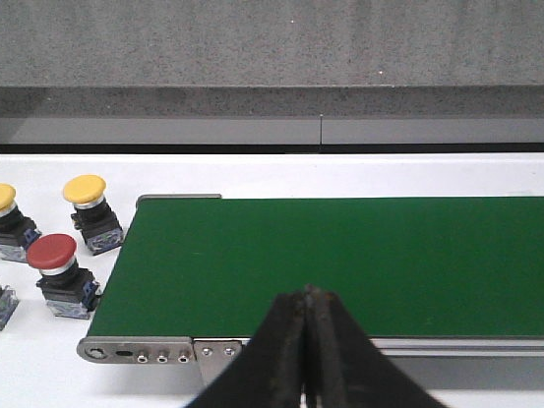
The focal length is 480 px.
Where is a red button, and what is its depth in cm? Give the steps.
Location: (50, 251)
Endpoints: (28, 251), (74, 251)
Size in the image = 74 - 28 = 46 px
Actual size ≈ 3.6 cm
Distance from the camera = focal length · actual size / size in the image = 480 · 3.6 / 46 = 37.6 cm
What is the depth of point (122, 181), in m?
0.58
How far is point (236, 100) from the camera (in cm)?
56.3
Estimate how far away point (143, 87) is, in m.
0.55
